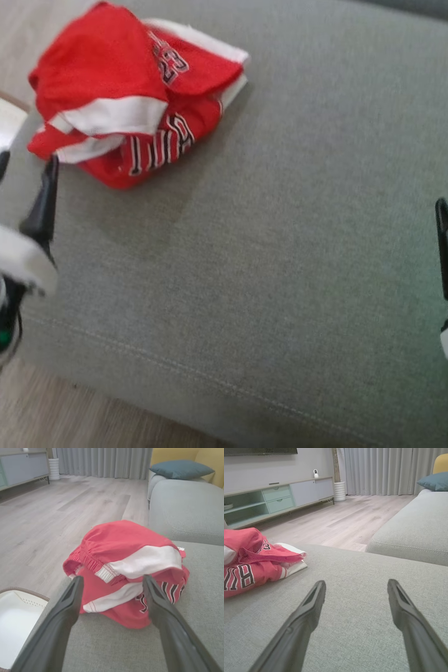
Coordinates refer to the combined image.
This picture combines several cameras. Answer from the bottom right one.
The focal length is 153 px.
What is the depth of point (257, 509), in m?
1.972
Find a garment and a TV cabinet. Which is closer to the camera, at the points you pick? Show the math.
Garment: at (238, 563), depth ≈ 30.1 cm
TV cabinet: at (273, 499), depth ≈ 200.6 cm
Depths: 30.1 < 200.6
Answer: garment
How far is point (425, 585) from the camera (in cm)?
28.5
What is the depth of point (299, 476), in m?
2.603
